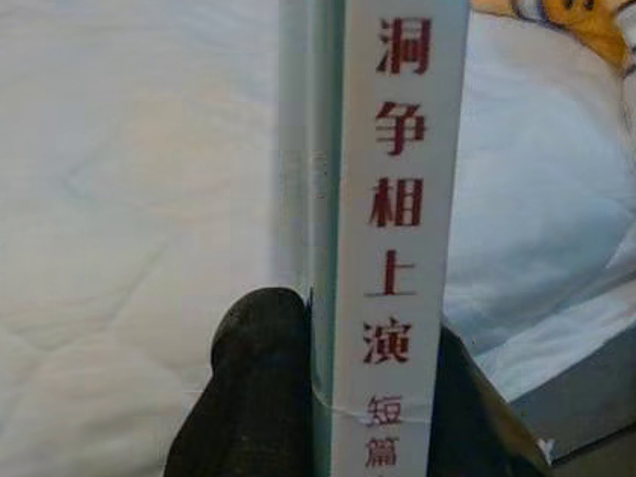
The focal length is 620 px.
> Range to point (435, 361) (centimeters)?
6.0 centimeters
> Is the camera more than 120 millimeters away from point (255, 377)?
no
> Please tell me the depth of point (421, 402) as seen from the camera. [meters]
0.060 meters
